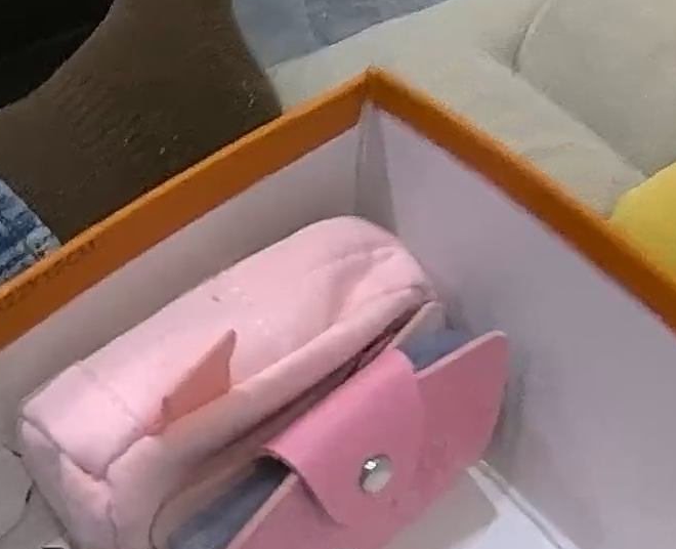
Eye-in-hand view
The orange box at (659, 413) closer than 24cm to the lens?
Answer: yes
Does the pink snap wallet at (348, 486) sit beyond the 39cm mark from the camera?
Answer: no
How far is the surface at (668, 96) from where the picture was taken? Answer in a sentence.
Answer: The image puts the surface at (668, 96) at a depth of 41.9cm.
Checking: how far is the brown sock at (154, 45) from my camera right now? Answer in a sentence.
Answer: The camera is separated from the brown sock at (154, 45) by 34.3cm.
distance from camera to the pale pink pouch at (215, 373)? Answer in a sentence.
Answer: Seen from the camera, the pale pink pouch at (215, 373) lies at a depth of 16.1cm.
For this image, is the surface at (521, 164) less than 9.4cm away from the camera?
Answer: no
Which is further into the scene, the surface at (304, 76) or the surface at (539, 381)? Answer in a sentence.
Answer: Between the surface at (539, 381) and the surface at (304, 76), the one that lies farther from the camera is the surface at (304, 76).
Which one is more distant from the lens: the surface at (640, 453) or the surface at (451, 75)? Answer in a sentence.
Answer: From the camera's viewpoint, the farther of the surface at (640, 453) and the surface at (451, 75) is the surface at (451, 75).
